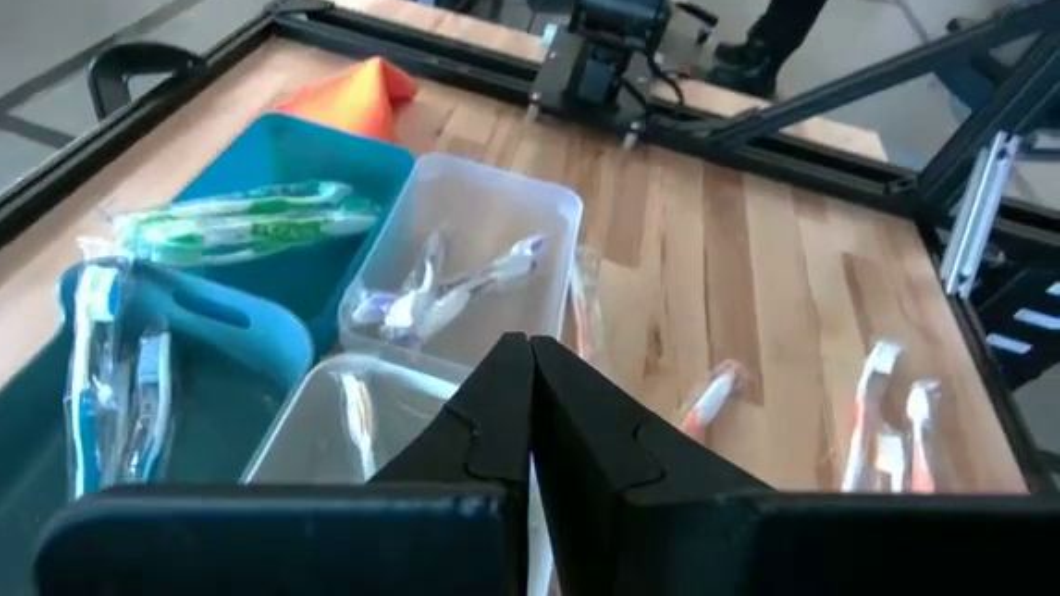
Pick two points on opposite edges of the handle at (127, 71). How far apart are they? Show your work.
Actual span ≈ 8.6 cm
Endpoints: (90, 92), (173, 46)
Span in pixels = sqrt((173 - 90)^2 + (92 - 46)^2) = 95 px
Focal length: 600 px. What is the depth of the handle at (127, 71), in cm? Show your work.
Depth = focal length * actual span / span in pixels = 600 * 8.6 / 95 = 54.3 cm
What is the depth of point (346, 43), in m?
0.66
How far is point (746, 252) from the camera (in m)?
0.54
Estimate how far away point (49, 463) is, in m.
0.31
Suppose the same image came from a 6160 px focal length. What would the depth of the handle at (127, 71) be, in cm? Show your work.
Depth = focal length * actual span / span in pixels = 6160 * 8.6 / 95 = 557.6 cm
